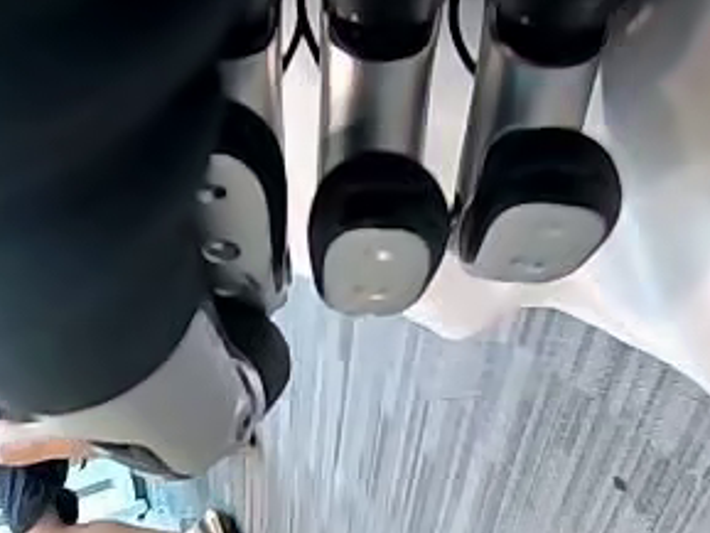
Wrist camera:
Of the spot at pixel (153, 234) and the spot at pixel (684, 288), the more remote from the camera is the spot at pixel (684, 288).
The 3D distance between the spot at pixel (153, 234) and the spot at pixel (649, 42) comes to 93 mm.
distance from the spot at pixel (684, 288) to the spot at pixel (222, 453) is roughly 92 mm
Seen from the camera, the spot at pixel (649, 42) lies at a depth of 129 mm.
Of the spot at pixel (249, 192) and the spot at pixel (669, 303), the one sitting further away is the spot at pixel (669, 303).
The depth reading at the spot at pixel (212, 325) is 117 mm.
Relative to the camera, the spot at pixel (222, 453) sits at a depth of 133 mm.
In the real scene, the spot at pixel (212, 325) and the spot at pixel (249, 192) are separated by 24 mm, point to point.
